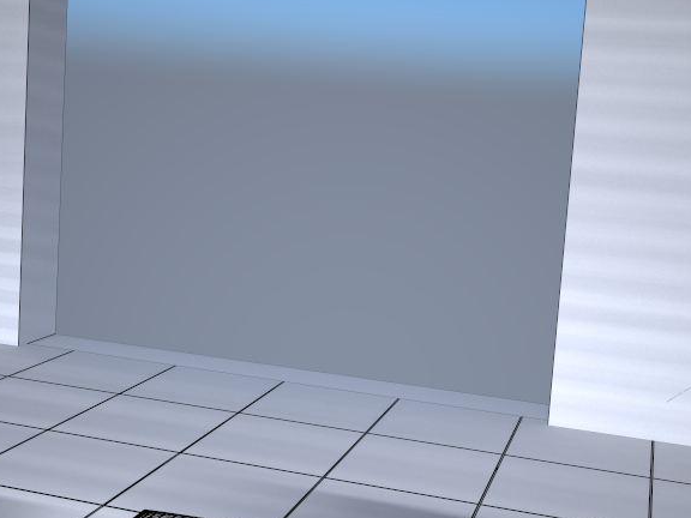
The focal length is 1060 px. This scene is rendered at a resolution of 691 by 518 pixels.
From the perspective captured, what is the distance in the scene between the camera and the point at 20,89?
18.2 ft

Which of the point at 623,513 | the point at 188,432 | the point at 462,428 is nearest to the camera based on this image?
the point at 623,513

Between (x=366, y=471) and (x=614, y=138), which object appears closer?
(x=366, y=471)

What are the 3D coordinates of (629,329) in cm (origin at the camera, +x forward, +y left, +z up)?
(479, -128, -32)

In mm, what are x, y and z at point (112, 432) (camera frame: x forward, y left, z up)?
(4447, 974, -722)

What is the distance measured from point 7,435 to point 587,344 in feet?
8.38

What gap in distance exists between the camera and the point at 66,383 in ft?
16.8

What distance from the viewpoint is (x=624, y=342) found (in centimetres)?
481

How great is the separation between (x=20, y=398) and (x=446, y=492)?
2031mm

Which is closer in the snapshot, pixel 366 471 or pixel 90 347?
pixel 366 471

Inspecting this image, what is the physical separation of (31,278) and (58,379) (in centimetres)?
84

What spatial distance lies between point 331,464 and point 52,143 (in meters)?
2.66

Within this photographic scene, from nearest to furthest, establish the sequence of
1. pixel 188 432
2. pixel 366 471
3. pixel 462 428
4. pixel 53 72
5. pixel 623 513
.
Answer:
pixel 623 513, pixel 366 471, pixel 188 432, pixel 462 428, pixel 53 72

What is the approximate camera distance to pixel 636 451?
4655mm

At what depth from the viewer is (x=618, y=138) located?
185 inches

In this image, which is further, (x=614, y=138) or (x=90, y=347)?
(x=90, y=347)

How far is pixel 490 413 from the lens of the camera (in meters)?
5.08

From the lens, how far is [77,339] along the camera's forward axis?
5.98m

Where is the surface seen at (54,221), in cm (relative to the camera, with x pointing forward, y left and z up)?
(594, 163, 21)

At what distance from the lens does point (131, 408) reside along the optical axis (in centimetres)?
479

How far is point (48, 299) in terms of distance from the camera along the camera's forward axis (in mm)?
5973

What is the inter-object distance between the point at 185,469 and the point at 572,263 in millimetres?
1975

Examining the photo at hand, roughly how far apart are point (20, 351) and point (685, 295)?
3376 millimetres
